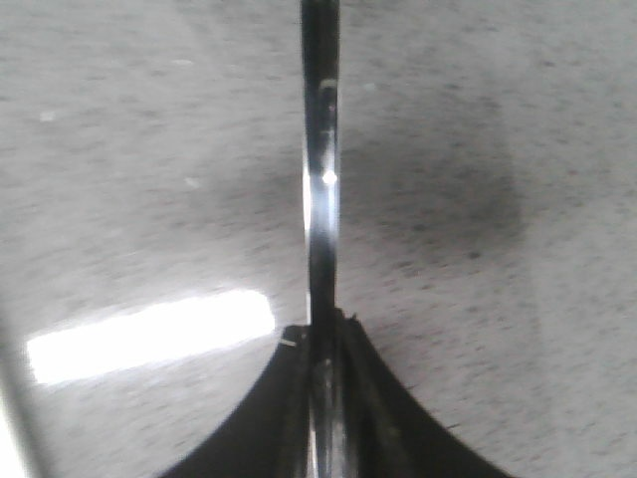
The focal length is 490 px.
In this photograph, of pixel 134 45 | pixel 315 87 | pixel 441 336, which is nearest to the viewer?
pixel 315 87

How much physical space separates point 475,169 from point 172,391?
162mm

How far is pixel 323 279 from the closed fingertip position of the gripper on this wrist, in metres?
0.023

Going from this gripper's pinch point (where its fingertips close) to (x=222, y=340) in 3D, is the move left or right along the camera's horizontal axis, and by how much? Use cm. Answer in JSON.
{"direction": "left", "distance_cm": 4.3}

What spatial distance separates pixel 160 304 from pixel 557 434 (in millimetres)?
188

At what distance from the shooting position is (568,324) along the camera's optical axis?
221 millimetres

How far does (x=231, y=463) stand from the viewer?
64 millimetres

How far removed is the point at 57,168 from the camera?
0.658ft

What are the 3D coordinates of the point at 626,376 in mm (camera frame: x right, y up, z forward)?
(142, -68, 225)

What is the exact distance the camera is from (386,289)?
214 mm

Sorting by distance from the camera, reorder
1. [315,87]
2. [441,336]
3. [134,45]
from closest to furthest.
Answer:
[315,87]
[134,45]
[441,336]

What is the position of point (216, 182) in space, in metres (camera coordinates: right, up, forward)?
(-0.041, 0.019, 0.205)

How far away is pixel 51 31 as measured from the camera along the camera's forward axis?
195 millimetres

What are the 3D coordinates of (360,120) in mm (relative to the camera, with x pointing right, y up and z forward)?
(19, 45, 206)

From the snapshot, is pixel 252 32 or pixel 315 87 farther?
pixel 252 32

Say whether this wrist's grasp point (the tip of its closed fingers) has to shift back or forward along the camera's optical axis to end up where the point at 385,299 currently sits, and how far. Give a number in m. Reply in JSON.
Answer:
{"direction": "forward", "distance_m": 0.098}

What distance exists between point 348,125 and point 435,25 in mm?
54

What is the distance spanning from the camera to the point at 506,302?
218 millimetres

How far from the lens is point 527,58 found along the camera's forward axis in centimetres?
20.7

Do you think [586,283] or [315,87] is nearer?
[315,87]

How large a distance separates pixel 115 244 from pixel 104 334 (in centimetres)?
3.9

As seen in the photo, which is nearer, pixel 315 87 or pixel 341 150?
pixel 315 87

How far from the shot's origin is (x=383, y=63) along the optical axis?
20.4cm

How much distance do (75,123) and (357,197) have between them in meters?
0.119

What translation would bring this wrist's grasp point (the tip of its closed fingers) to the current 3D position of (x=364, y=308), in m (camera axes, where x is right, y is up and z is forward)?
(0.019, -0.003, 0.098)

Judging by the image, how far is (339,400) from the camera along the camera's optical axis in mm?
98

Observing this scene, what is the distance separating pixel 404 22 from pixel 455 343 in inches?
5.46
